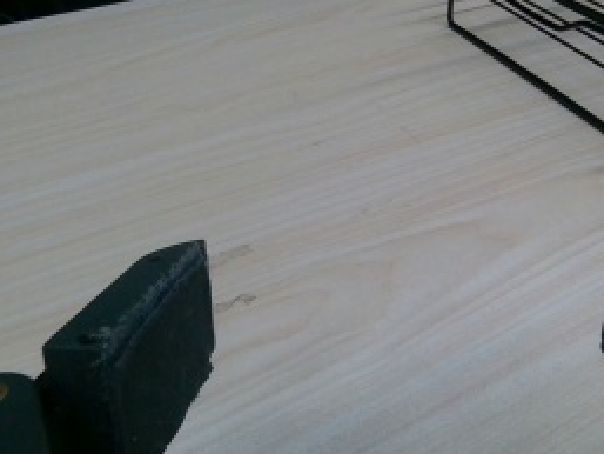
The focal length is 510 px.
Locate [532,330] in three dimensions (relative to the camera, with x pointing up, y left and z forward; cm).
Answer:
(-3.9, -8.7, 18.3)

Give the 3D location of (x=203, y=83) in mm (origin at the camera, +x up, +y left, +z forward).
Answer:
(90, 61, 333)

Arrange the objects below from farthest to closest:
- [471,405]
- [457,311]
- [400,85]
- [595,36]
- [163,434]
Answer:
[595,36]
[400,85]
[457,311]
[471,405]
[163,434]

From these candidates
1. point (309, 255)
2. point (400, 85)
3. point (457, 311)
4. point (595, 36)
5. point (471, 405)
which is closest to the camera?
point (471, 405)

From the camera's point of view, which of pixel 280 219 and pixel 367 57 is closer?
pixel 280 219

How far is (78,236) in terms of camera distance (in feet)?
0.810

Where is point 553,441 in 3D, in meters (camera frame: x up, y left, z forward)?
(-0.070, -0.081, 0.155)

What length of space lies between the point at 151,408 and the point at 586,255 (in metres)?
0.192

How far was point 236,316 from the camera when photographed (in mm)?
205

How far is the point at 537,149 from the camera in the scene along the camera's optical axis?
256 mm

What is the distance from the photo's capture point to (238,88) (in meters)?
0.324

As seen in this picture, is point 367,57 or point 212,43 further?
point 212,43

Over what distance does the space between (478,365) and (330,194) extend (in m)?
0.109

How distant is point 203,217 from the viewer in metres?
0.247

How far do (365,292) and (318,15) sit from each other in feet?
0.854

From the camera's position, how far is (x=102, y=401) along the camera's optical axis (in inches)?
2.68

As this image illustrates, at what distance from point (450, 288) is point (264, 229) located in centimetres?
8.8

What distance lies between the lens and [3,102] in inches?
13.34

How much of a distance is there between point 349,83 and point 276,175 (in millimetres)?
93

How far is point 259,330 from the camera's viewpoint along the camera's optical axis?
19.9cm

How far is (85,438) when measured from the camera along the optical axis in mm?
70

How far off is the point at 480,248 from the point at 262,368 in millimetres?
104

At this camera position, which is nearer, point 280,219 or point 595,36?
point 280,219
